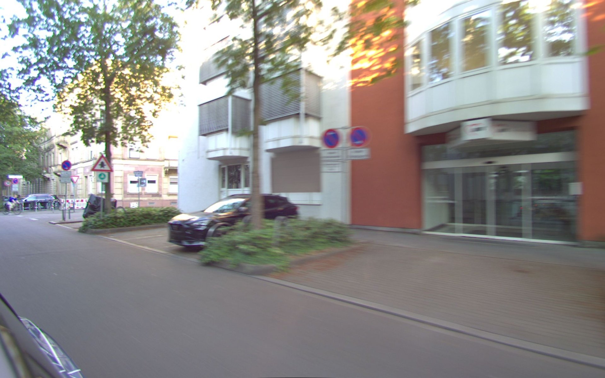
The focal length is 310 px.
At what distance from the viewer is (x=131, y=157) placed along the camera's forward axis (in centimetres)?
3349

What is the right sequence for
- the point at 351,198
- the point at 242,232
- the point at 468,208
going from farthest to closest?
the point at 468,208, the point at 351,198, the point at 242,232

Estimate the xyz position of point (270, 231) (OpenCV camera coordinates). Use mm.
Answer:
(-678, 1072, 7842)

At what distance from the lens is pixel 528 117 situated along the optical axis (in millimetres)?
8374

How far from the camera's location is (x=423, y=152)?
36.3 ft

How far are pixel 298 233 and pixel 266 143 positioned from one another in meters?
6.54

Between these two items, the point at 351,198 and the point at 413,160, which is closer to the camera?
the point at 413,160

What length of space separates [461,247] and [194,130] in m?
16.7

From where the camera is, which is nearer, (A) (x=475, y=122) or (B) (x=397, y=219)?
(A) (x=475, y=122)

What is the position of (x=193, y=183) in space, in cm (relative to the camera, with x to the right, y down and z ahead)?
(-662, -28, 1989)

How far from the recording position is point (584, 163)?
9427mm

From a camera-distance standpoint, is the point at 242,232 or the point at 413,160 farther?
the point at 413,160

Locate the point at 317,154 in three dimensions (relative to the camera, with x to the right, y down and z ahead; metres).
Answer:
(0.84, -1.38, 13.38)

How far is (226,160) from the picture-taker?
17.6 metres

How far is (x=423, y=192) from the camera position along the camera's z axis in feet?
35.9

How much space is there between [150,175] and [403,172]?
30.2m

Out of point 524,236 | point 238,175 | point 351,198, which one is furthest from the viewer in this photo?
point 238,175

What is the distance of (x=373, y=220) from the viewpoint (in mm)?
11812

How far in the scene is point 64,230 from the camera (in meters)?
14.4

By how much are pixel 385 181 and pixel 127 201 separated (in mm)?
30016

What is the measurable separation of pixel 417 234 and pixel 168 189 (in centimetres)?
3016

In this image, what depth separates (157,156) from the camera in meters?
34.3

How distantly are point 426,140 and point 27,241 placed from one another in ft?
44.9
